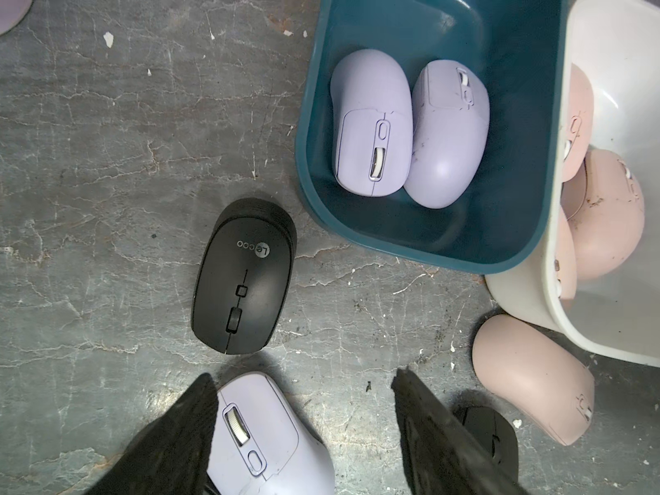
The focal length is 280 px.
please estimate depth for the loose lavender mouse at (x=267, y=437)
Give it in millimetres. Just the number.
168
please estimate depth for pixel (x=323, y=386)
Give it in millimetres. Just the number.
211
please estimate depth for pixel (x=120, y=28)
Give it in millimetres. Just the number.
183
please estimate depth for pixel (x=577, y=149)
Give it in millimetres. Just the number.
245
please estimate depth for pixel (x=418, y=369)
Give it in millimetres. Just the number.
231
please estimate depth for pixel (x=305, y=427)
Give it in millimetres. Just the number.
197
